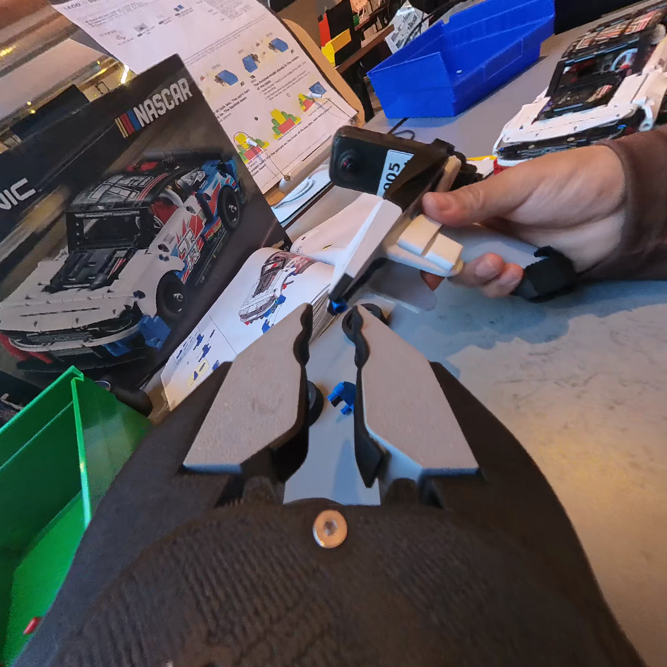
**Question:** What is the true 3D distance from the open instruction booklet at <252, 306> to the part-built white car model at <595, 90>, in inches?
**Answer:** 16.4 inches.

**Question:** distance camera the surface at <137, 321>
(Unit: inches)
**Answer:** 15.1 inches.

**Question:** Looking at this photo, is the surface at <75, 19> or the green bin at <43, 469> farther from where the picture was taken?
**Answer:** The surface at <75, 19>.

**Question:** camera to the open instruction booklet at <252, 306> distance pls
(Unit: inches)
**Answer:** 13.8 inches.

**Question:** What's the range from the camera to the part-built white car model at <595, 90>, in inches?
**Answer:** 10.7 inches.

